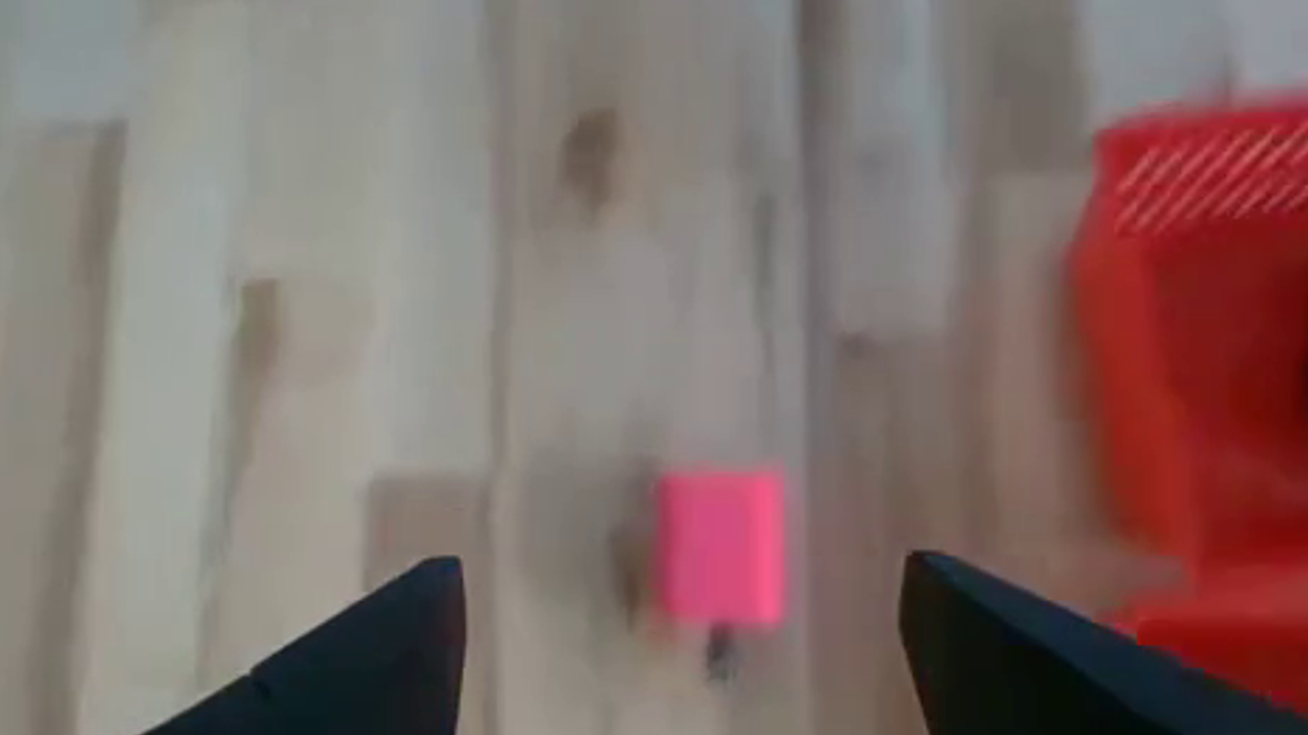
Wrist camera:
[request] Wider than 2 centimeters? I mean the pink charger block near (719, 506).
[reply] Yep
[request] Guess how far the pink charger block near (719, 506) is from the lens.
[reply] That's 0.230 meters.
